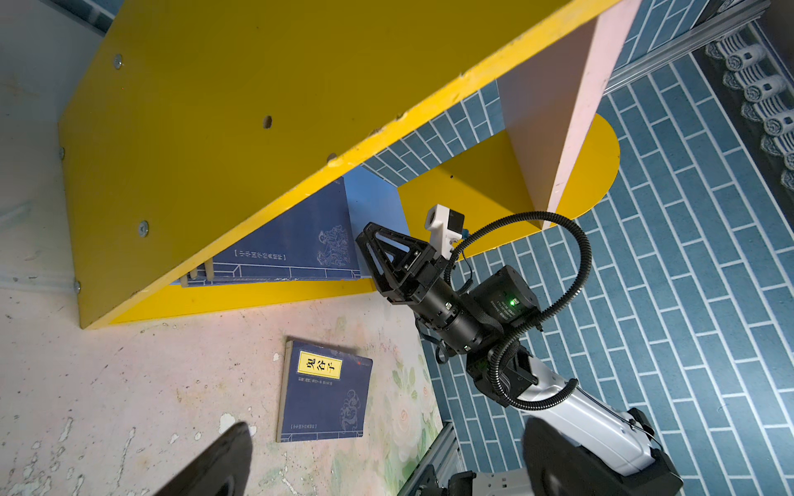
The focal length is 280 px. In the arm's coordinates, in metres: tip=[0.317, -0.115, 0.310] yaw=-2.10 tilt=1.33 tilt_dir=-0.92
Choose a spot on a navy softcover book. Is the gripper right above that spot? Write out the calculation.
Navy softcover book: at (326, 376)
Going straight down, the gripper lands at: (71, 473)
Gap right in the picture ≈ 0.258 m
Gap up in the picture ≈ 0.137 m
Picture right, in the arm's axes = (cos(yaw), sin(yaw)) = (cos(-2.10), sin(-2.10)) = (-0.505, -0.863)
Picture up, in the arm's axes = (-sin(yaw), cos(yaw)) = (0.863, -0.505)
Move = gap right × picture right + gap up × picture up = 0.258 × (-0.505, -0.863) + 0.137 × (0.863, -0.505) = (-0.012, -0.292) m
Goal = tip + move = (0.317, -0.115) + (-0.012, -0.292) = (0.305, -0.407) m
Distance to move = √((-0.012)² + (-0.292)²) = 0.292 m
Lined up (within 0.02 m)? 0.292 ≥ 0.02, so no
